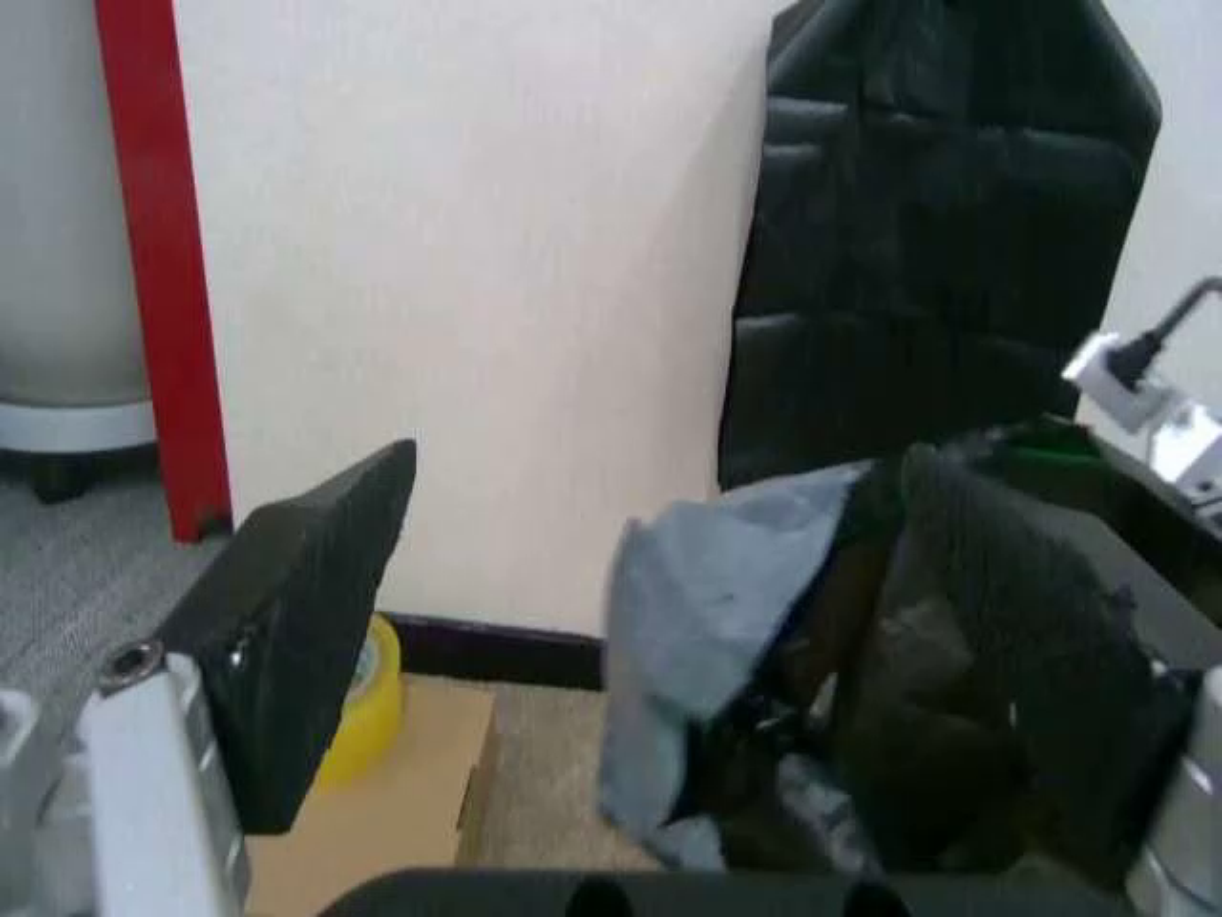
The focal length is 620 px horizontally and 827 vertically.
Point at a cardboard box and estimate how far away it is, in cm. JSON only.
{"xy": [413, 812], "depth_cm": 47.0}
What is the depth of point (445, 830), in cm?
46.1
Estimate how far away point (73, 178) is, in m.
0.712
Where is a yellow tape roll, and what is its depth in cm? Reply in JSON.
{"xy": [371, 717], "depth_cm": 49.4}
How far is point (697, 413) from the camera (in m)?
0.557
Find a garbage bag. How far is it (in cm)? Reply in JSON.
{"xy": [957, 157], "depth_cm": 46.2}
